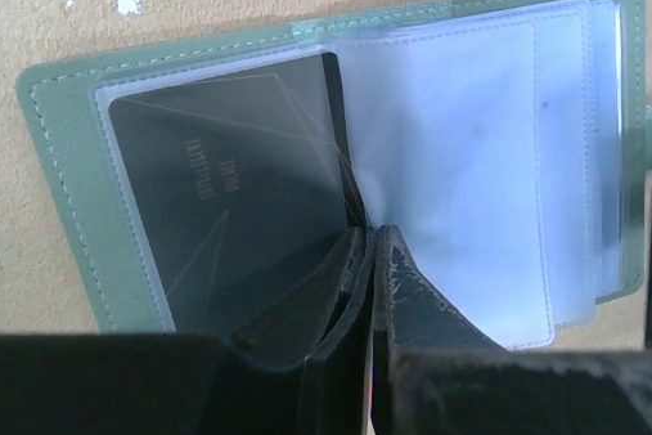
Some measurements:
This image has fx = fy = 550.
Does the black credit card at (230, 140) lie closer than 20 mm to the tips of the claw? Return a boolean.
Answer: false
